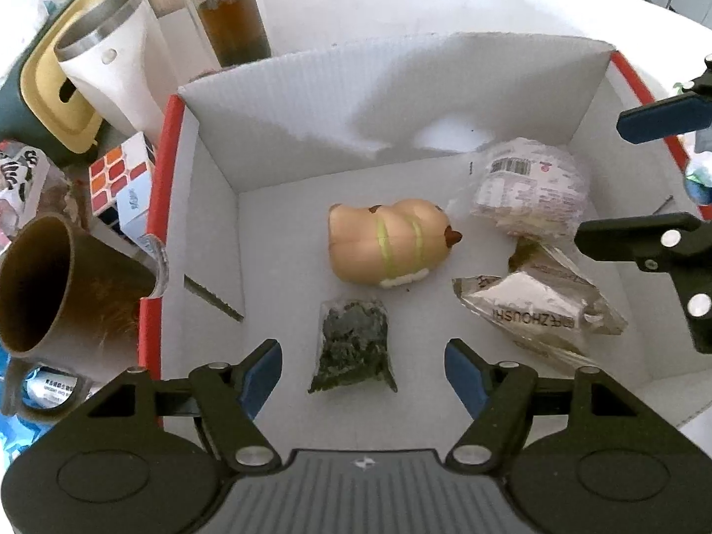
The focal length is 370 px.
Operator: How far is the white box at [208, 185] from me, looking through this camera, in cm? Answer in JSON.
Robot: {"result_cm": 21.1}
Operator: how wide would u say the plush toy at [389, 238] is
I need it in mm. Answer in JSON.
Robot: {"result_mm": 46}
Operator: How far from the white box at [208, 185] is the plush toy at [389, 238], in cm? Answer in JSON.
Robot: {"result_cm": 11.5}
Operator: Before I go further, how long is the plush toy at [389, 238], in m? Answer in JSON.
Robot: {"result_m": 0.077}
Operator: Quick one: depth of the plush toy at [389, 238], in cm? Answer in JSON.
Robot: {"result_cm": 19.6}
